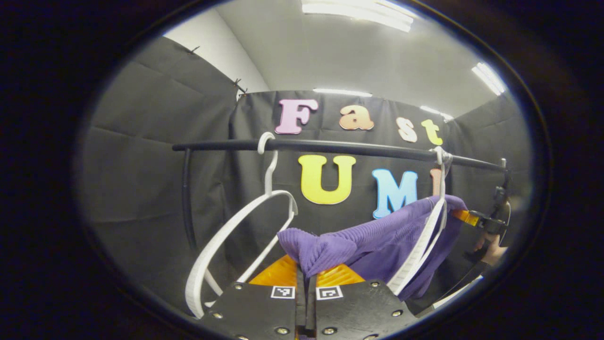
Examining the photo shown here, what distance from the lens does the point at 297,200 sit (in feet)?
2.710

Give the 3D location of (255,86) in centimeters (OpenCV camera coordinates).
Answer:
(-62.0, -130.8, 165.6)

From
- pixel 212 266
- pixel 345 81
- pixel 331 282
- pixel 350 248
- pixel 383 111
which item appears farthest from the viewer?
pixel 345 81

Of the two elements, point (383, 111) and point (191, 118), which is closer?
point (191, 118)

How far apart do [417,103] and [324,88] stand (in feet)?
6.054

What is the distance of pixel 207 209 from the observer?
723 millimetres

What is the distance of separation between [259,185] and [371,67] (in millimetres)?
2382

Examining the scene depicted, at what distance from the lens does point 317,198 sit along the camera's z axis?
826 mm

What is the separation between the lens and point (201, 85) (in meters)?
0.660

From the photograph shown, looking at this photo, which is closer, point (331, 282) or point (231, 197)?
point (331, 282)

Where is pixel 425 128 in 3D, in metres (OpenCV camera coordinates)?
(1.062, -0.424, 0.910)

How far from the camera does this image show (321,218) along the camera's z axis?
30.82 inches

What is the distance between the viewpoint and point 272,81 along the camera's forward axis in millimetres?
2039

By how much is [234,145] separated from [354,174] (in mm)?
754

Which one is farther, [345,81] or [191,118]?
[345,81]

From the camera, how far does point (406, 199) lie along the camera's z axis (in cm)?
76.8

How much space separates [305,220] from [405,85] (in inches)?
107.54

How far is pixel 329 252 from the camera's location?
98 mm

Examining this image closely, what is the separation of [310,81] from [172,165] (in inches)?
95.16

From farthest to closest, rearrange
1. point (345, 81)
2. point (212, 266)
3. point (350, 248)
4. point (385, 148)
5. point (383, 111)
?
point (345, 81) > point (383, 111) > point (212, 266) > point (385, 148) > point (350, 248)

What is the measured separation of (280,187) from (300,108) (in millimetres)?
633

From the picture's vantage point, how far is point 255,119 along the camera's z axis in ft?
3.108

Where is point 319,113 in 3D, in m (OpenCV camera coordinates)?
(0.122, -0.460, 0.965)
